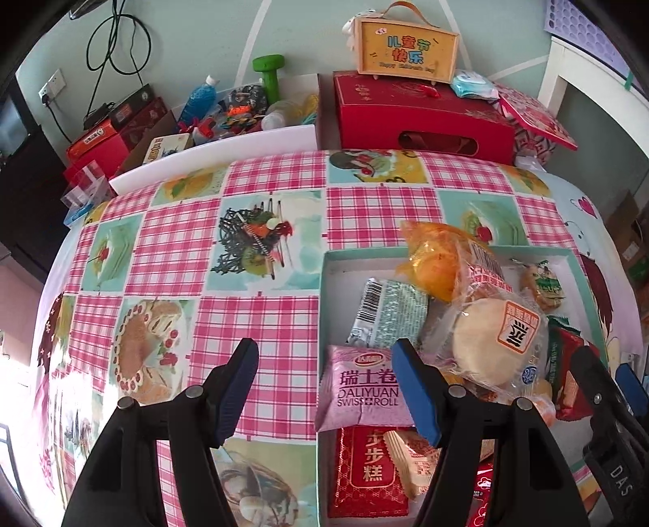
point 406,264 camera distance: 0.171m
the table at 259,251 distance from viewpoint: 0.243m
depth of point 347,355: 0.154m
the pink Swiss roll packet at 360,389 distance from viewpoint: 0.130m
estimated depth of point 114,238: 0.266m
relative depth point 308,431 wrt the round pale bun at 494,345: 0.055m
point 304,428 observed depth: 0.166m
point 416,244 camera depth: 0.168m
